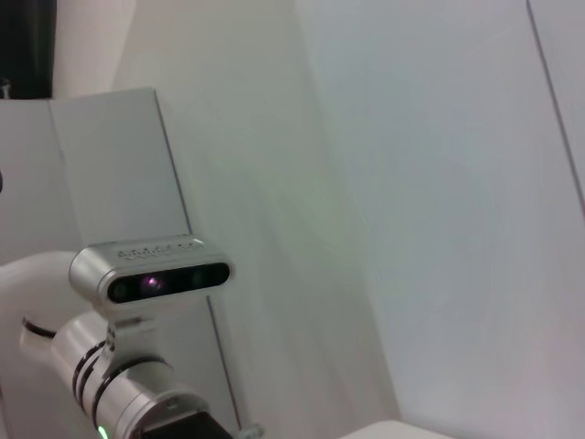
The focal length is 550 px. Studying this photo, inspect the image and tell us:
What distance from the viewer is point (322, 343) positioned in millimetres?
1073

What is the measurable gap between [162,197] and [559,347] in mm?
1414

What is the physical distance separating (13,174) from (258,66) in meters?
0.968

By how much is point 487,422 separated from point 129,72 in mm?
1649

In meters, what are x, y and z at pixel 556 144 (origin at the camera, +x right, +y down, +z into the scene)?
(0.231, -0.068, 0.502)

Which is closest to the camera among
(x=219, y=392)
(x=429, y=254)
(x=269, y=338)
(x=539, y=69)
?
(x=539, y=69)

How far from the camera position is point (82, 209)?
67.03 inches

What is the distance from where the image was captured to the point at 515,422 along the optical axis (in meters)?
0.633

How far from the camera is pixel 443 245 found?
670 millimetres

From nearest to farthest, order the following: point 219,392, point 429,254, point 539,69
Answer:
point 539,69
point 429,254
point 219,392

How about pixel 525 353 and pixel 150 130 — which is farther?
pixel 150 130

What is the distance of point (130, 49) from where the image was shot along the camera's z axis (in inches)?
72.63

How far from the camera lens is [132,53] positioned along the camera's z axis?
5.981 feet

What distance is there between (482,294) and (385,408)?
0.370 metres

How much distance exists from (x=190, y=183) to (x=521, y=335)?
1.162m

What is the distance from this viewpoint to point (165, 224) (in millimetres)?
1765

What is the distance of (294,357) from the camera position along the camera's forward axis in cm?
119.6

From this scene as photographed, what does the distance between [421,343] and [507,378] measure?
14.6 centimetres

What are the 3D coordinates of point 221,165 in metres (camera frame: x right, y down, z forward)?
(-0.188, -0.137, 1.352)

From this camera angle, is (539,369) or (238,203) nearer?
(539,369)

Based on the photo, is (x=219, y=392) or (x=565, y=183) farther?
(x=219, y=392)

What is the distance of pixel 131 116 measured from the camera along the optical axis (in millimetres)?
1758

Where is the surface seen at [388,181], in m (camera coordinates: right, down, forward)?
(0.119, -0.053, 0.739)
